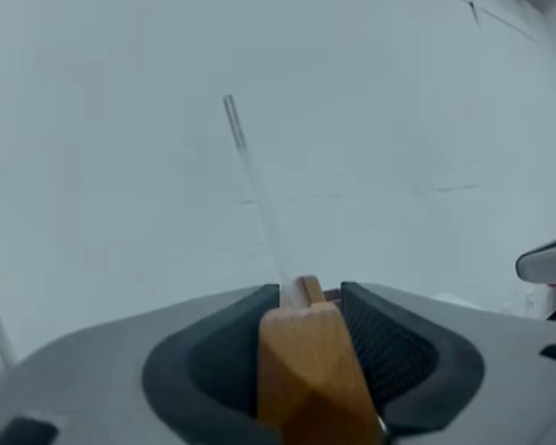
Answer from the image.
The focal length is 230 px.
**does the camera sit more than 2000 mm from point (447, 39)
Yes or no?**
no

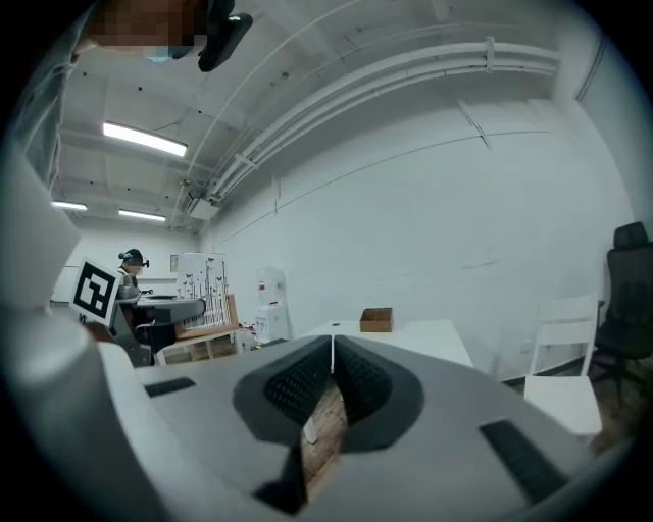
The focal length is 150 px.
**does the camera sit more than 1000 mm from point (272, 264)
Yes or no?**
yes

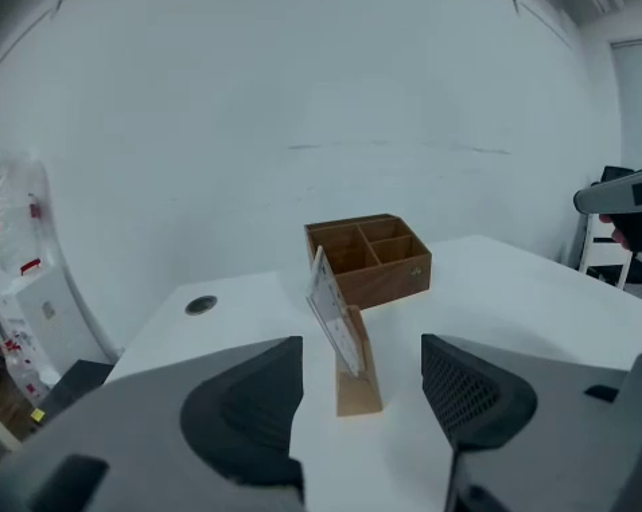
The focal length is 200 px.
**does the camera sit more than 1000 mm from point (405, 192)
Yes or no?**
no

